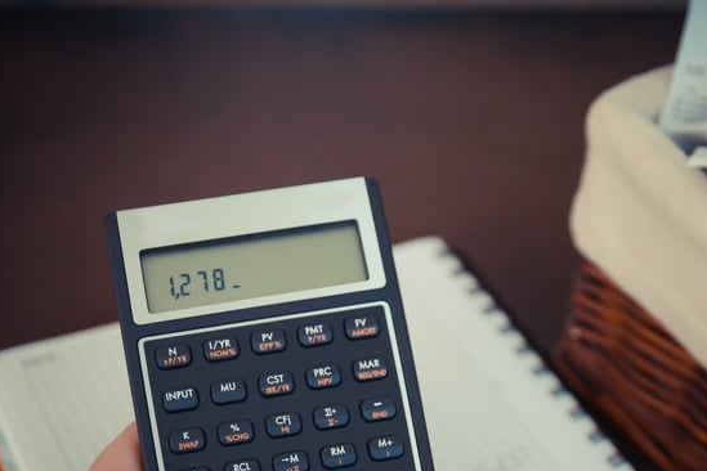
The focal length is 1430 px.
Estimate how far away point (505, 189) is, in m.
0.63
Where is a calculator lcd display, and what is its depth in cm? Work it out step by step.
Pixel: (251, 265)
Edge pixels: (146, 281), (362, 252)
Span in pixels = √((362 − 146)² + (281 − 252)²) = 218 px
Physical span ≈ 6.6 cm
Distance = focal length × physical span / span in pixels = 1430 × 6.6 / 218 = 43.3 cm
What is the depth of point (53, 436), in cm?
47.4
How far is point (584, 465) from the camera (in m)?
0.49
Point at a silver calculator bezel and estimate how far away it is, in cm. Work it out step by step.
Pixel: (247, 224)
Edge pixels: (124, 252), (374, 221)
Span in pixels = √((374 − 124)² + (252 − 221)²) = 252 px
Physical span ≈ 7.6 cm
Distance = focal length × physical span / span in pixels = 1430 × 7.6 / 252 = 43.1 cm
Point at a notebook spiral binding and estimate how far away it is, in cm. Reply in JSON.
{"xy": [617, 462], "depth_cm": 48.9}
